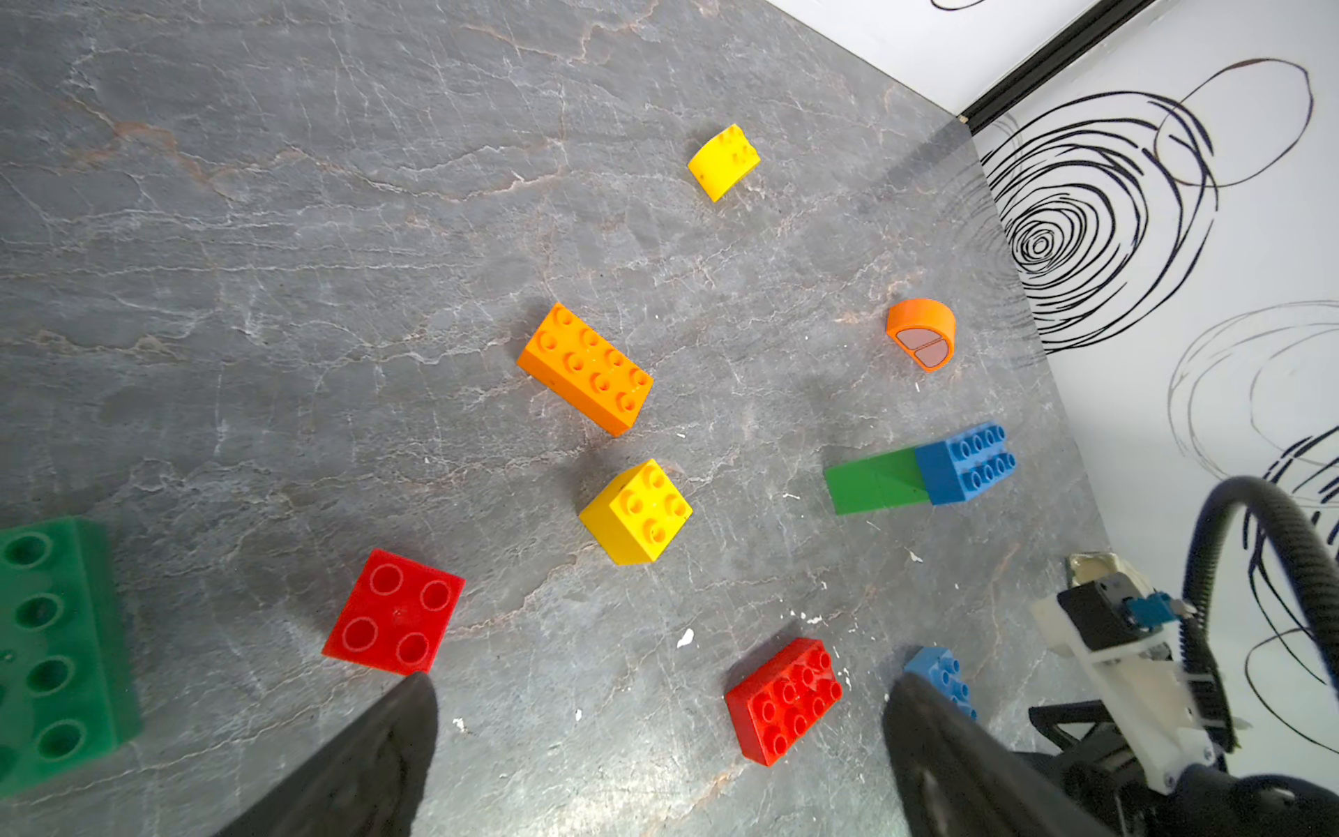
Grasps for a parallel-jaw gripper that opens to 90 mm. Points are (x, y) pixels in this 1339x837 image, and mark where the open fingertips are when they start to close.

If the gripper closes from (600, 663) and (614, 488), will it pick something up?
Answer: No

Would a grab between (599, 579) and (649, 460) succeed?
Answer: Yes

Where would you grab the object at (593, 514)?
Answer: [[619, 600], [630, 440]]

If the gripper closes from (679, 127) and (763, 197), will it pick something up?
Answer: Yes

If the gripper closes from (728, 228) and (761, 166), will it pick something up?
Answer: No

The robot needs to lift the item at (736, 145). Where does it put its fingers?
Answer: [[698, 137], [742, 200]]

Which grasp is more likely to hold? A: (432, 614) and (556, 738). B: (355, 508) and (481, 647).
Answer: B

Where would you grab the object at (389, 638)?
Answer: [[316, 587], [465, 631]]

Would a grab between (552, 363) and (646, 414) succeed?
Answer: No

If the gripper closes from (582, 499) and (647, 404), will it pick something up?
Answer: No

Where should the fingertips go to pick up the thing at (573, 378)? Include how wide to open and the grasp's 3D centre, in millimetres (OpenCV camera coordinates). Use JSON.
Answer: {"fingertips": [[531, 314], [629, 440]], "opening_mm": 80, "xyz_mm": [-44, -22, 246]}

